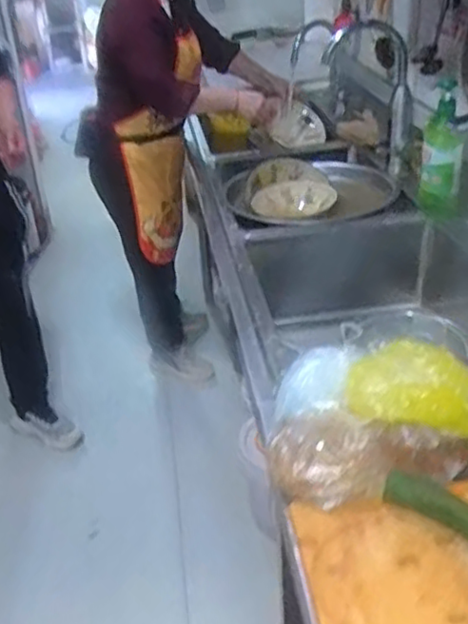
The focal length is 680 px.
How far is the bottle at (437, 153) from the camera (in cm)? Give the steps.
Opposite edges: (449, 77), (436, 212)
True size ≈ 28.4 cm
Size in pixels = √((449 - 436)² + (212 - 77)²) = 136 px
Distance = focal length · true size / size in pixels = 680 · 28.4 / 136 = 142.0 cm
